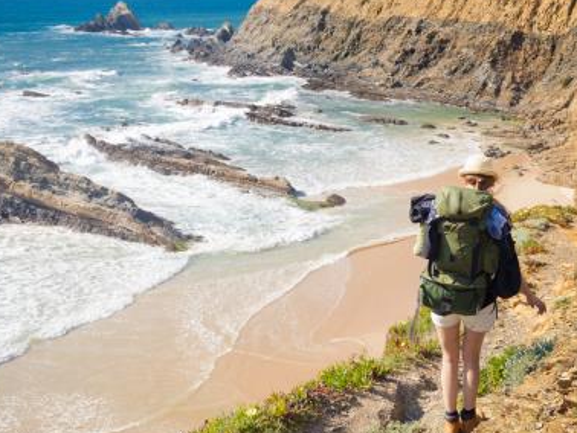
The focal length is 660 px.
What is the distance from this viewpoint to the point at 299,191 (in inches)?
1020

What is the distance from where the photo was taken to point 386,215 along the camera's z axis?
2261cm

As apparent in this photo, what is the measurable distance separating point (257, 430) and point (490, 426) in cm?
231

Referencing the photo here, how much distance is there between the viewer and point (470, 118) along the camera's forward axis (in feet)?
139

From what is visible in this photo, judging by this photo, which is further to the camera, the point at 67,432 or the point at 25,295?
the point at 25,295

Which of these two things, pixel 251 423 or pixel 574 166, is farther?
pixel 574 166

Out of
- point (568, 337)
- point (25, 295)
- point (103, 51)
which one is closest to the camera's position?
point (568, 337)

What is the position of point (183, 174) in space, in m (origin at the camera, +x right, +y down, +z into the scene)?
(-4.34, -1.73, 27.64)

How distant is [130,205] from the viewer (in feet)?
71.0

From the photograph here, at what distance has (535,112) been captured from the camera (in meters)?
40.3

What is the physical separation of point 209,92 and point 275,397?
45.8m

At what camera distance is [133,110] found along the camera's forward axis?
43033mm

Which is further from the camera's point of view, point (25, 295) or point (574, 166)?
point (574, 166)

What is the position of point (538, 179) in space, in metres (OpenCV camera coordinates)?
(10.05, -1.50, 26.09)

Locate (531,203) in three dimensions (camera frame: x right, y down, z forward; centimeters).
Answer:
(860, -46, 2285)

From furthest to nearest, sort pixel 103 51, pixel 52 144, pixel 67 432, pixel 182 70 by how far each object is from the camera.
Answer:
pixel 103 51 > pixel 182 70 > pixel 52 144 > pixel 67 432

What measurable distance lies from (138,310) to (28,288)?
3230 mm

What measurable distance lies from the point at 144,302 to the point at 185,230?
5637mm

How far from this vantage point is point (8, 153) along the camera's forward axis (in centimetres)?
2471

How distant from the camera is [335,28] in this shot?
63.3 metres

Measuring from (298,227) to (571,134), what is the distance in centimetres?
1221

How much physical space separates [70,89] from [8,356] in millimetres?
41824

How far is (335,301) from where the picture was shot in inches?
603
